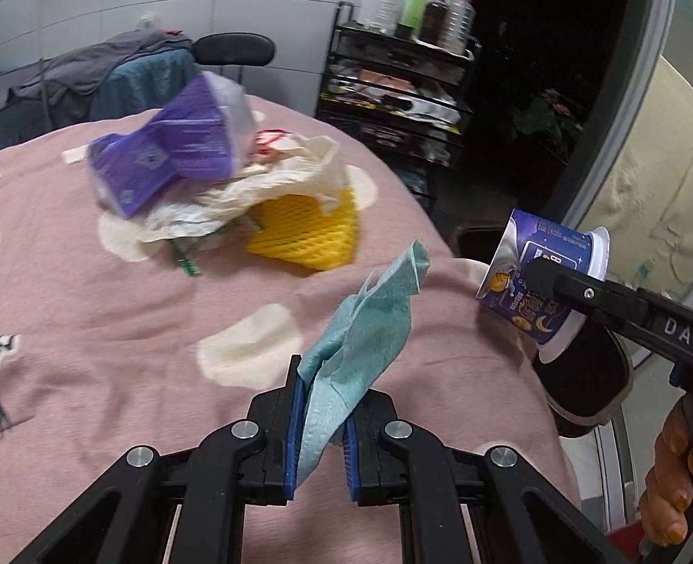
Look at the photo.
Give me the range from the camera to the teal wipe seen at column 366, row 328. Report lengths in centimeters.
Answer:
9.2 centimeters
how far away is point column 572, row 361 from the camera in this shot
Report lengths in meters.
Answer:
0.415 meters
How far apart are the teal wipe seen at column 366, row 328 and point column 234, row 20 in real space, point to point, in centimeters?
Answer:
141.0 centimeters
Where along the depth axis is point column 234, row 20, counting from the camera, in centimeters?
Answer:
97.6 centimeters
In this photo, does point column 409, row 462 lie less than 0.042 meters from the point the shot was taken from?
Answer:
no
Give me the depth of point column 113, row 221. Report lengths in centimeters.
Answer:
24.5 centimeters
